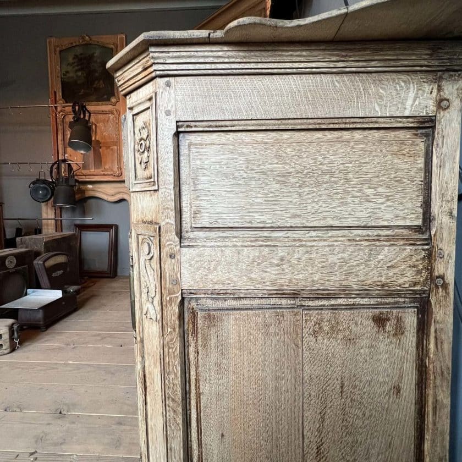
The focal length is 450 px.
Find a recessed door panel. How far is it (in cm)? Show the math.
Pixel: (302, 179)
Endpoints: (181, 183), (425, 176)
Apparent span = sqrt((425 - 181)^2 + (183 - 176)^2) = 244 px
Real span ≈ 51.1 cm
Depth = focal length * real span / apparent span = 450 * 51.1 / 244 = 94.2 cm
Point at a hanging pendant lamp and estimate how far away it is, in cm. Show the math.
Pixel: (80, 128)
Endpoints: (80, 103), (81, 152)
Apparent span = sqrt((81 - 80)^2 + (152 - 103)^2) = 49 px
Real span ≈ 29.4 cm
Depth = focal length * real span / apparent span = 450 * 29.4 / 49 = 270.0 cm
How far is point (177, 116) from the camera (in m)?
0.94
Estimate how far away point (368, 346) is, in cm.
96.8
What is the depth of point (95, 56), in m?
3.06
